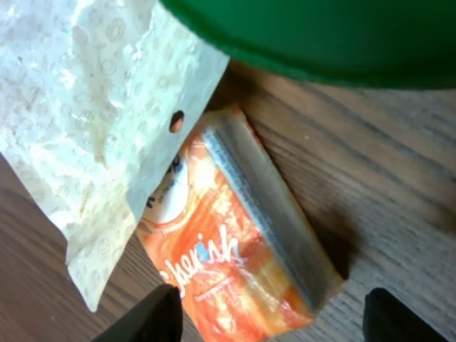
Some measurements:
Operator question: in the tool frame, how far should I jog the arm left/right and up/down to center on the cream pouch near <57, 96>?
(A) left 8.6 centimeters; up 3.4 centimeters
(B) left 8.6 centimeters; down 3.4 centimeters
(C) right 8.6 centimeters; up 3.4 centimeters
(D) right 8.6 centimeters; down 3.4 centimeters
(A)
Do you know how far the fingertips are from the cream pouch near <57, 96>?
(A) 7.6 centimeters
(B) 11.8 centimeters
(B)
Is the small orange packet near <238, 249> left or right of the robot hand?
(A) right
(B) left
(B)
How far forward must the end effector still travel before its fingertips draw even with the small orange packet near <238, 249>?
2.4 centimeters
